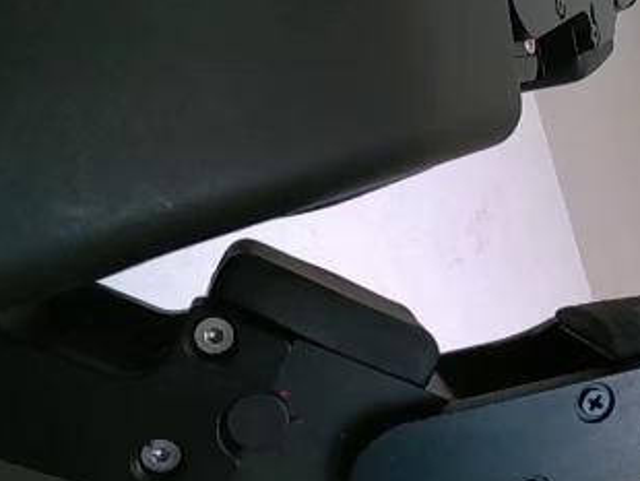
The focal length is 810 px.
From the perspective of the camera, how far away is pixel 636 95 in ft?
1.279

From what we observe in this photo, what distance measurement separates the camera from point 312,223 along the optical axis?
0.209 metres

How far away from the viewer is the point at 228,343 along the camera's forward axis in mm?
68

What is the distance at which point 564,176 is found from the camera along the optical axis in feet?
1.410

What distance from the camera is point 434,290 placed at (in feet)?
0.855

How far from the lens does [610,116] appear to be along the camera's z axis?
0.402m

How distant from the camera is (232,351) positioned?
6.8 centimetres
